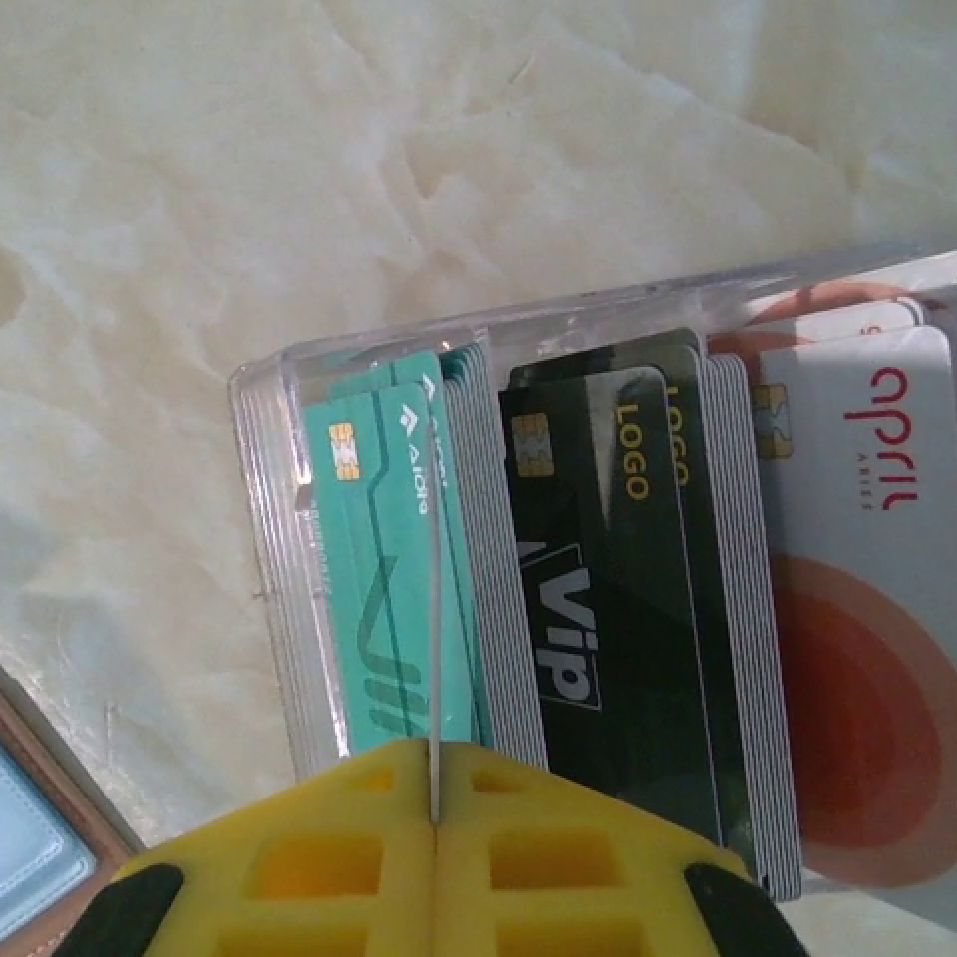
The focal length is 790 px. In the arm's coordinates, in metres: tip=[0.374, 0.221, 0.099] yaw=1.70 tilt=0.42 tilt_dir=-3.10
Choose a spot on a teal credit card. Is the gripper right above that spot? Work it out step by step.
Teal credit card: pixel (371, 463)
Where the gripper would land: (416, 676)
Gap right in the image ≈ -0.007 m
Gap up in the image ≈ 0.037 m
Image right, in the arm's axes = (cos(yaw), sin(yaw)) = (cos(1.70), sin(1.70)) = (-0.129, 0.992)
Image up, in the arm's axes = (-sin(yaw), cos(yaw)) = (-0.992, -0.129)
Move = gap right * image right + gap up * image up = -0.007 * (-0.129, 0.992) + 0.037 * (-0.992, -0.129) = (-0.036, -0.012) m
Target = tip + move = (0.374, 0.221) + (-0.036, -0.012) = (0.338, 0.209) m
Distance to move = sqrt((-0.036)^2 + (-0.012)^2) = 0.038 m
Lined up (within 0.02 m)? 0.038 >= 0.02, so no
